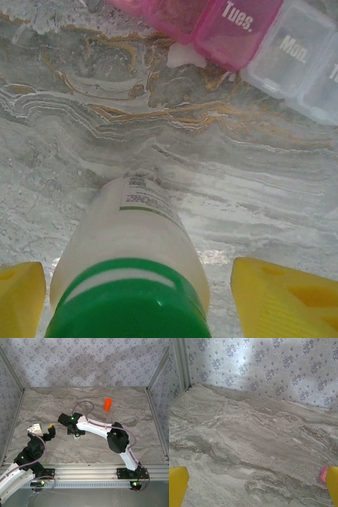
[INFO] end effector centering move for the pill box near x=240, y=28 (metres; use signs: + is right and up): 0.048, 0.077
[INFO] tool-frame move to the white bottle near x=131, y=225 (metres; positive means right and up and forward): -0.002, 0.019, 0.001
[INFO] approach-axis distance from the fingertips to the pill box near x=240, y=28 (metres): 0.074
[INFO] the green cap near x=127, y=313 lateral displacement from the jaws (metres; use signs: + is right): -0.003
